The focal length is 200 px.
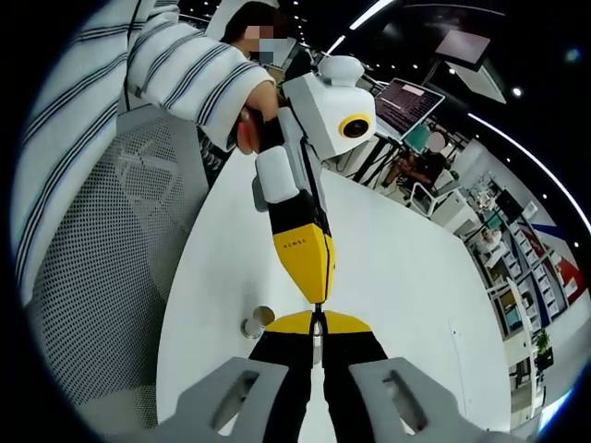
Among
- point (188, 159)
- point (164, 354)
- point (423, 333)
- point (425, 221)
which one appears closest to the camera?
point (164, 354)

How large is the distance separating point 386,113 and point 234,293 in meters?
0.760

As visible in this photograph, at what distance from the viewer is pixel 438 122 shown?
1.320 m

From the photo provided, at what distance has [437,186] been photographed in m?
2.138

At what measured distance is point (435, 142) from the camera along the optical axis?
5.672 feet

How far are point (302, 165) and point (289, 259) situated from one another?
0.194 ft

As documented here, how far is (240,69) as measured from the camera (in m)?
0.119

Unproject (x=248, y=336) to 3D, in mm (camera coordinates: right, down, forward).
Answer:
(-66, 124, 186)

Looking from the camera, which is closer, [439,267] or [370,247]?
[370,247]

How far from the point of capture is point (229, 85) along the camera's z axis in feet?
0.395

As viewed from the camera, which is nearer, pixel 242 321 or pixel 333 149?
pixel 333 149

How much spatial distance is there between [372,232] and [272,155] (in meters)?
0.384

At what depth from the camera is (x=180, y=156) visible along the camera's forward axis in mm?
215

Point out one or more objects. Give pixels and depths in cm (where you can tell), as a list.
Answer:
- thin cotter pin (317,343)
- bare pin (258,323): 14.9 cm

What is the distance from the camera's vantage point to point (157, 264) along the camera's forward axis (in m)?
0.188

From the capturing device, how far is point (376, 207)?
0.547m

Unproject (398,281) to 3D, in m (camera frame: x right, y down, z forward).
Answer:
(0.190, 0.117, 0.370)

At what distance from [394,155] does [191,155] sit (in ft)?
7.476
